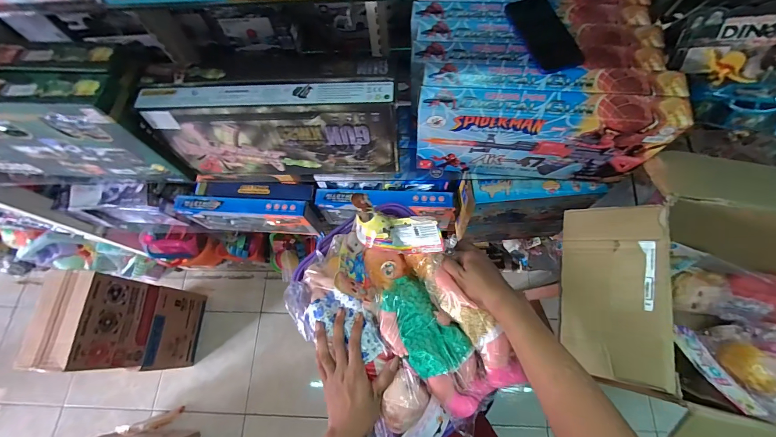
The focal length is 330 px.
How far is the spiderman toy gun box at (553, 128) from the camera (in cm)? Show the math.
Opposite edges: (418, 113), (692, 124)
Physical size ≈ 50.0 cm
Size in the image = √((692 - 418)² + (124 - 113)²) = 274 px
Depth = focal length × physical size / size in the image = 330 × 50.0 / 274 = 60.2 cm
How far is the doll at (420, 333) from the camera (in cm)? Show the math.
Opposite edges: (364, 258), (479, 404)
Physical size ≈ 30.8 cm
Size in the image = √((479 - 364)² + (404 - 258)²) = 186 px
Depth = focal length × physical size / size in the image = 330 × 30.8 / 186 = 54.6 cm
